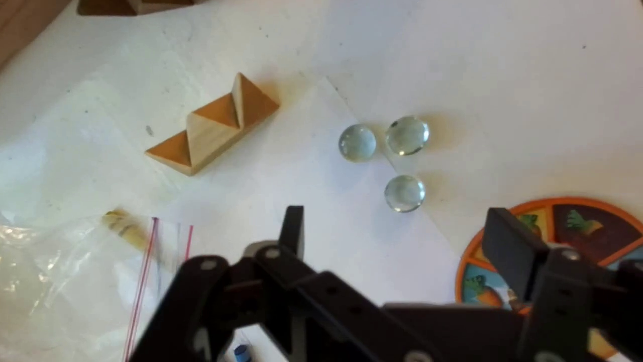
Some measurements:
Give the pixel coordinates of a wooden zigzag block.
214,125
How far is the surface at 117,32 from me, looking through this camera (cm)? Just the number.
18.5
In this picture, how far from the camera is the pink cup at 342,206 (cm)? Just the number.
Pink cup not found
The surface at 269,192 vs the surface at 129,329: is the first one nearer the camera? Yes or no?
Yes
